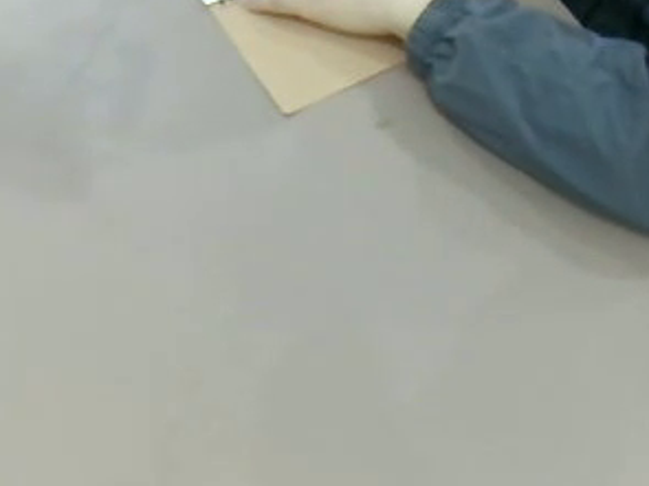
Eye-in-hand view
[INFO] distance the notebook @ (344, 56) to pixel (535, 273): 22.6 cm
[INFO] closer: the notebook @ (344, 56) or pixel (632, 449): pixel (632, 449)
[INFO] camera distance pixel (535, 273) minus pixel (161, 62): -10.9 cm
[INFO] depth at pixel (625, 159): 47.1 cm
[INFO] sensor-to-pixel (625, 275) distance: 50.8 cm
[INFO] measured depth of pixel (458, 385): 48.2 cm
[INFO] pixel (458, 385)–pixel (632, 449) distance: 11.6 cm
